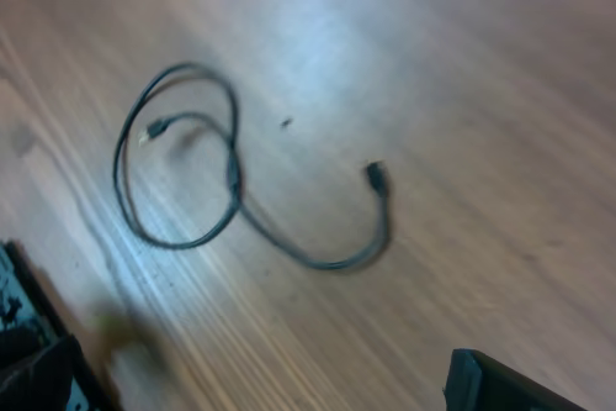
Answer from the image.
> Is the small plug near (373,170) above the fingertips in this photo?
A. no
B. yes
B.
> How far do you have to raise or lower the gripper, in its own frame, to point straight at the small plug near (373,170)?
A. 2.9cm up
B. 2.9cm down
B.
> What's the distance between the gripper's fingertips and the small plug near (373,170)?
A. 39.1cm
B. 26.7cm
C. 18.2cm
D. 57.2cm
B.
